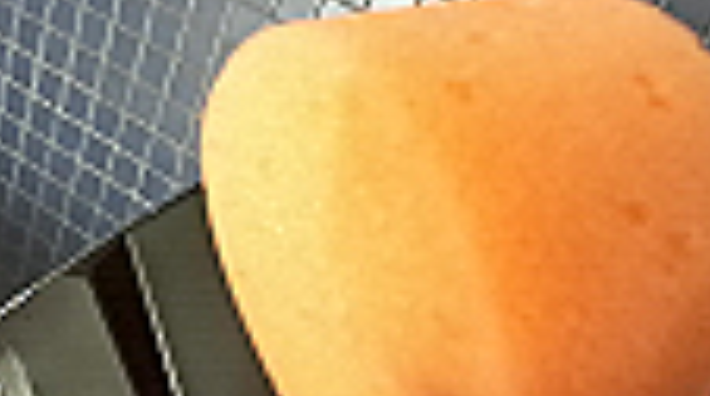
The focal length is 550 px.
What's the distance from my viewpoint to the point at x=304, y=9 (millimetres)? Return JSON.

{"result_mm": 613}

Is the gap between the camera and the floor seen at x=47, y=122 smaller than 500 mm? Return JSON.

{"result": false}

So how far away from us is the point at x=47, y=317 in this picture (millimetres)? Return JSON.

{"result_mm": 493}

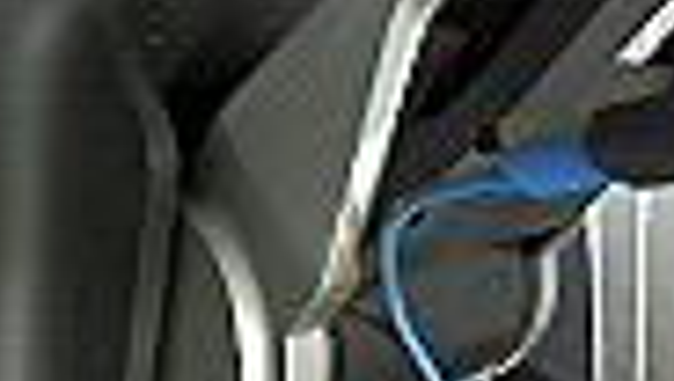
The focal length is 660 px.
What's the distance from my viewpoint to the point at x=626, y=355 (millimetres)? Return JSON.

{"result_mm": 1591}

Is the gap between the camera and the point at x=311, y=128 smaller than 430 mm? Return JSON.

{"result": true}

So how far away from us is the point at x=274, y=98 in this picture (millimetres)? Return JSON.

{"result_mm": 207}

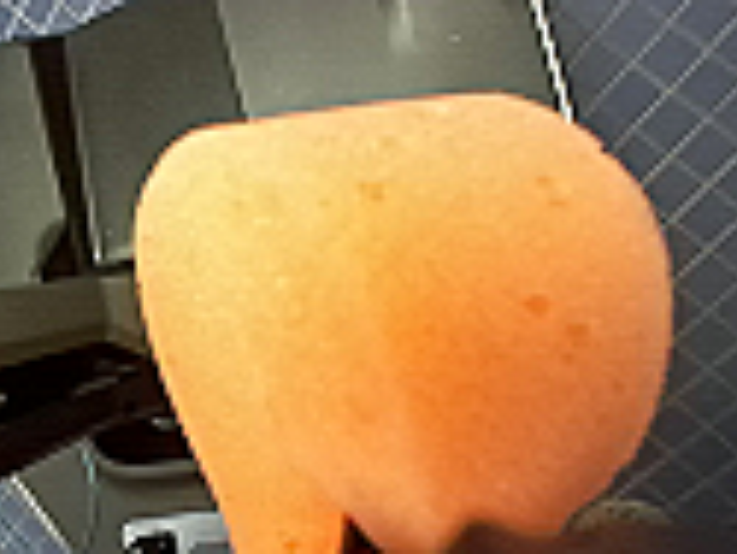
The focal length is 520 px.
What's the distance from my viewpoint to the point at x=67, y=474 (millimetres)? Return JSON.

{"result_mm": 448}

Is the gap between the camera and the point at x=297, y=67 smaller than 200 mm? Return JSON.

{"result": false}

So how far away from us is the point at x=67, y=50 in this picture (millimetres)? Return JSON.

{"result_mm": 485}

